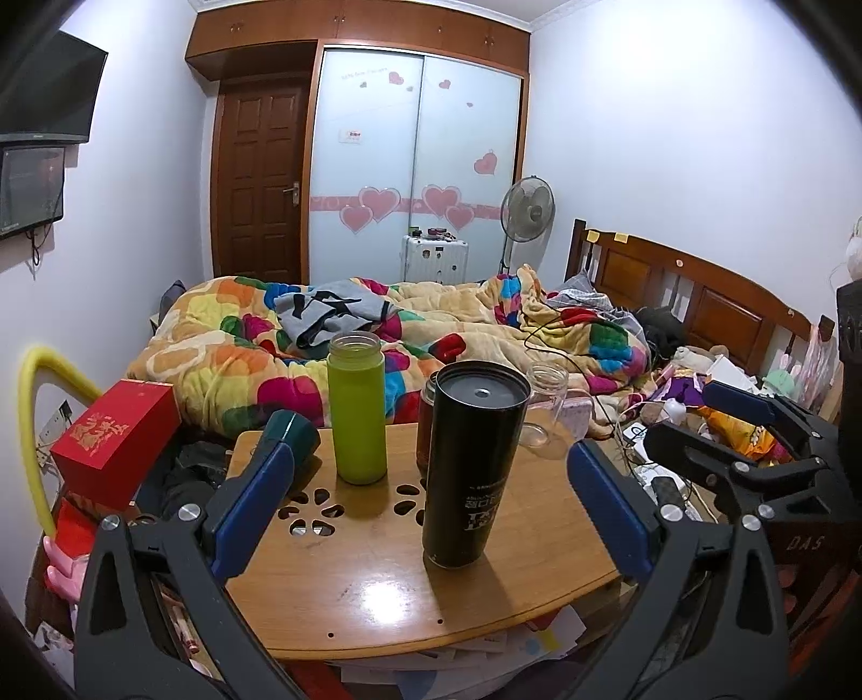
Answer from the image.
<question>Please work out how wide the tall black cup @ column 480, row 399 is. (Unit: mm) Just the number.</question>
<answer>58</answer>
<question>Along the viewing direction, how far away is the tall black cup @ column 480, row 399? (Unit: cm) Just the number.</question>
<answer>20.7</answer>
